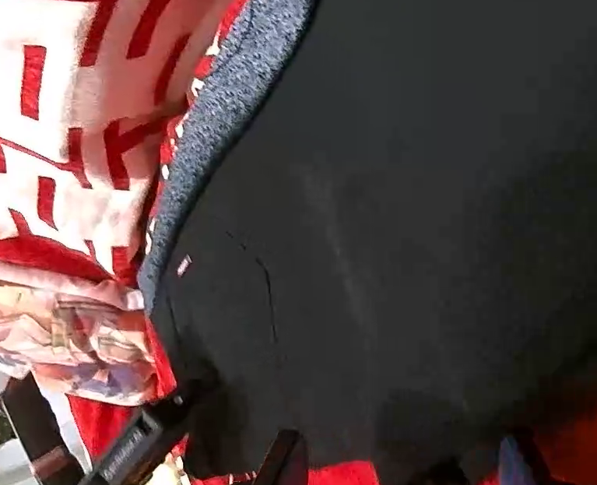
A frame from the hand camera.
- distance camera to the point at (224,337): 26.5 centimetres
- the point at (184,344) observed depth: 31.4 centimetres
- nearer to lens (the point at (508,386) / the point at (171,268)): the point at (508,386)
- depth of the point at (374,312): 16.1 centimetres
